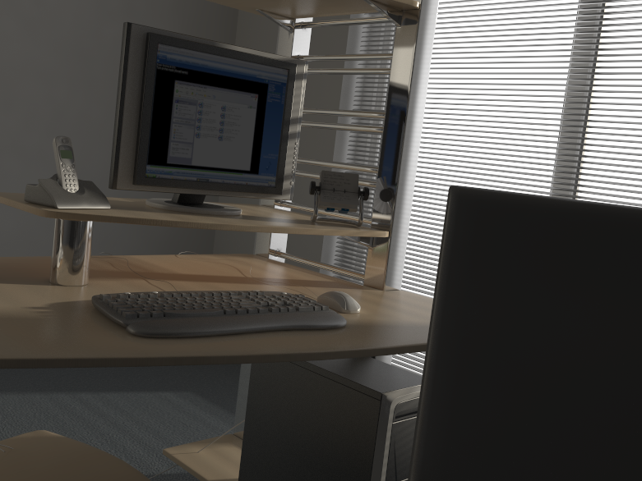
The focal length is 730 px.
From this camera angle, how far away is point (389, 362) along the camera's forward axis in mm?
1991

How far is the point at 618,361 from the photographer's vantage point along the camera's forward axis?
2.66 ft

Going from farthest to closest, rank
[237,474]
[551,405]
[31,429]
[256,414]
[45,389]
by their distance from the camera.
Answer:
[45,389] → [31,429] → [237,474] → [256,414] → [551,405]

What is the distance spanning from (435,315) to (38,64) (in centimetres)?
269

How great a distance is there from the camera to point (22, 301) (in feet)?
4.37

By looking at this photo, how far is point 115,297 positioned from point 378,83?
2.04m

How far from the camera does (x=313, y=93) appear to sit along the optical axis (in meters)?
3.33

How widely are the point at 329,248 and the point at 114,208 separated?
1747 mm

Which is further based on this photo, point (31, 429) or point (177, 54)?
point (31, 429)

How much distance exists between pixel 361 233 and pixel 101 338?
83 centimetres

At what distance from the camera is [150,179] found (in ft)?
5.50

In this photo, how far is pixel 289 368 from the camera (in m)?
1.83

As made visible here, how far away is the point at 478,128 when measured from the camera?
9.62 feet

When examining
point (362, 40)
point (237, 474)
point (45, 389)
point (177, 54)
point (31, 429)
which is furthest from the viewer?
point (362, 40)

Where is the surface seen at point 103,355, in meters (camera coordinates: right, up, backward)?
(-0.32, -0.17, -1.08)

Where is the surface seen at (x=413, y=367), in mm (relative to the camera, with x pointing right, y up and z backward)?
(380, -520, -3018)

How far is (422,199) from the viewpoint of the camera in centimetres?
312

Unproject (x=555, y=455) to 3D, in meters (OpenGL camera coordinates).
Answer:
(0.25, -0.23, -0.80)

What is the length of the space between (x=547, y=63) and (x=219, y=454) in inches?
71.4

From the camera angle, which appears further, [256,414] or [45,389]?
[45,389]

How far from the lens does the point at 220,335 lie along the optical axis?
1.27 m

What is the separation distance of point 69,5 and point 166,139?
176 cm

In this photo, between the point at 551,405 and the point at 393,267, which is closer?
the point at 551,405
